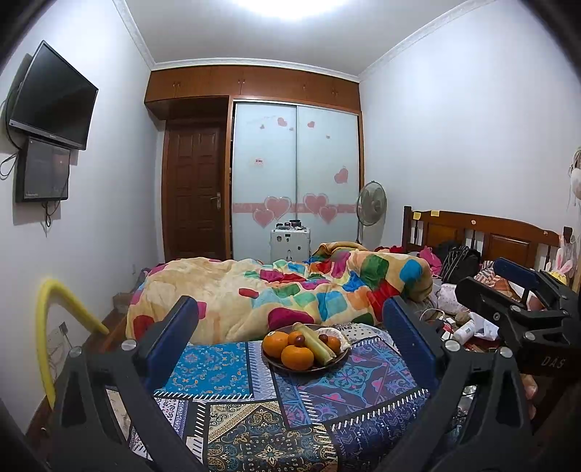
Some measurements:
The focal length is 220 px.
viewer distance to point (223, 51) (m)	1.72
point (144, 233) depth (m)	2.19
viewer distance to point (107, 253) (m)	1.34
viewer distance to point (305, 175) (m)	2.36
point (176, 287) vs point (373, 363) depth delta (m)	0.39
